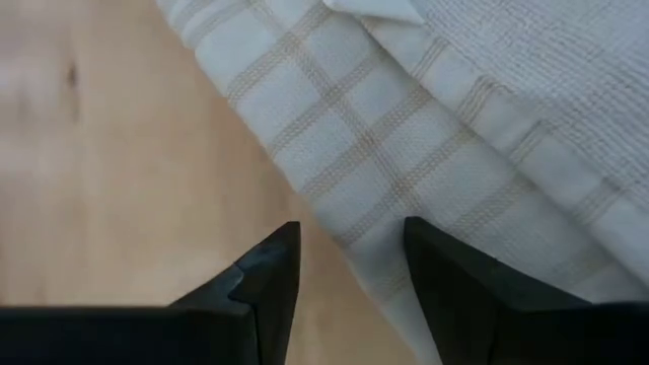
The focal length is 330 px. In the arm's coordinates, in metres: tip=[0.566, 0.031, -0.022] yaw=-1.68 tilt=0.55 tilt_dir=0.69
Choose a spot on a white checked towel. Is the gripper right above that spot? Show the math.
White checked towel: at (375, 87)
Spot straight below the gripper: (355, 237)
Gap right in the picture ≈ 0.008 m
Gap up in the picture ≈ 0.047 m
Picture right, in the arm's axes = (cos(yaw), sin(yaw)) = (cos(-1.68), sin(-1.68)) = (-0.109, -0.994)
Picture up, in the arm's axes = (-sin(yaw), cos(yaw)) = (0.994, -0.109)
Move = gap right * picture right + gap up * picture up = 0.008 * (-0.109, -0.994) + 0.047 * (0.994, -0.109) = (0.046, -0.013) m
Target = tip + move = (0.566, 0.031) + (0.046, -0.013) = (0.612, 0.018) m
Distance to move = sqrt(0.046^2 + (-0.013)^2) = 0.048 m
Lined up (within 0.02 m)? 0.048 >= 0.02, so no
